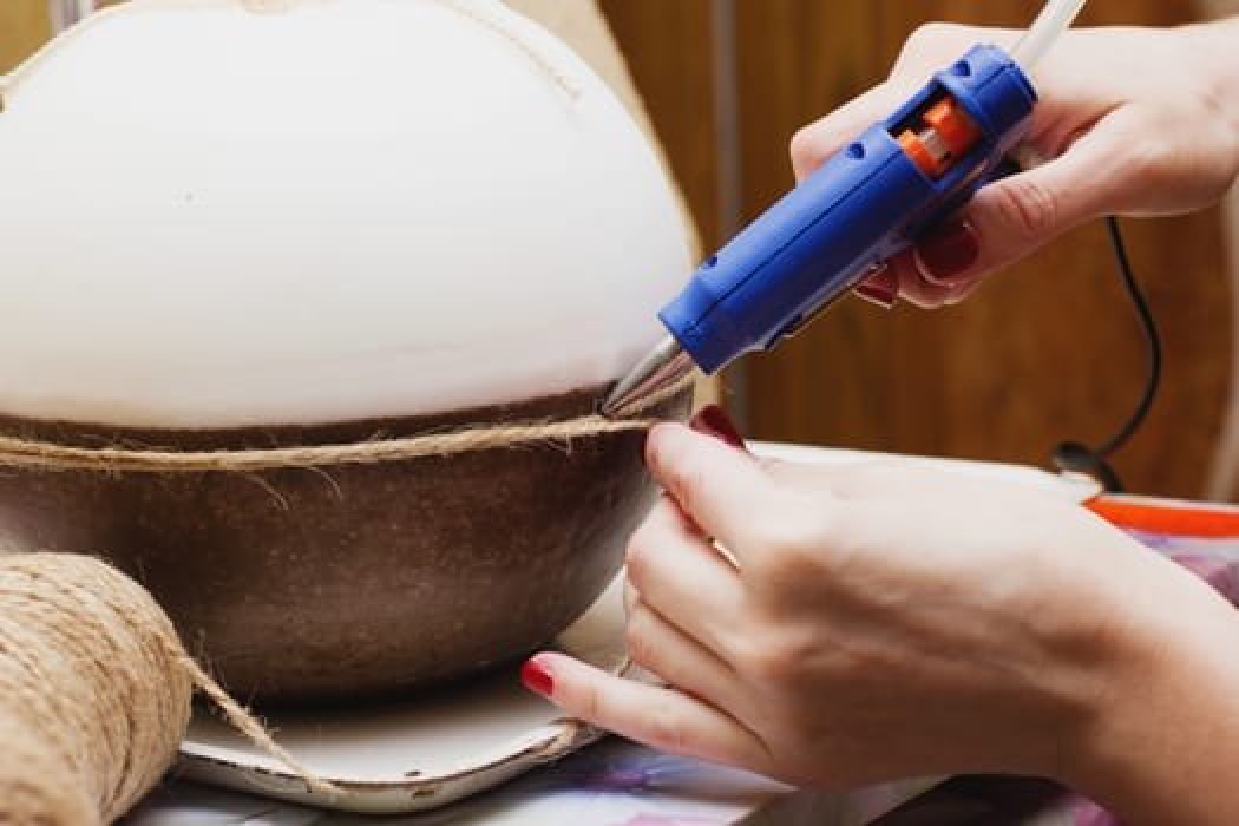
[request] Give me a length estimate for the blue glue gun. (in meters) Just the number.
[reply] 0.155
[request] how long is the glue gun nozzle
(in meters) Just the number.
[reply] 0.031
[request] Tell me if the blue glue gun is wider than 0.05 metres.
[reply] no
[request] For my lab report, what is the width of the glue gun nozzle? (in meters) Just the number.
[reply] 0.010
